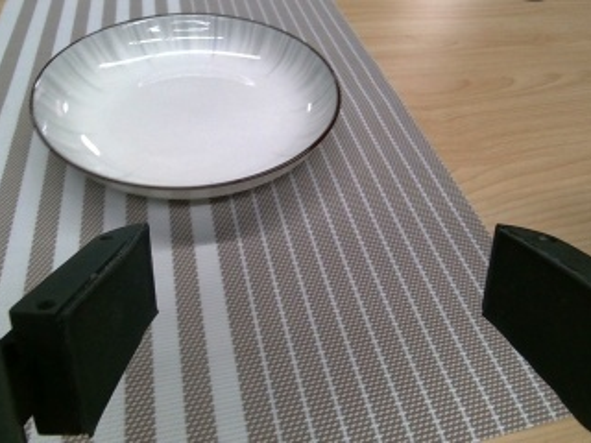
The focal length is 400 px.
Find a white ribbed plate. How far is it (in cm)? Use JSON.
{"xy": [185, 102], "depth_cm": 27.2}
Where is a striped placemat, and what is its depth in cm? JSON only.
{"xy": [320, 340], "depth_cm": 18.0}
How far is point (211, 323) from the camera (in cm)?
18.1
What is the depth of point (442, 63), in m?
0.343
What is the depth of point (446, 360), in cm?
17.8
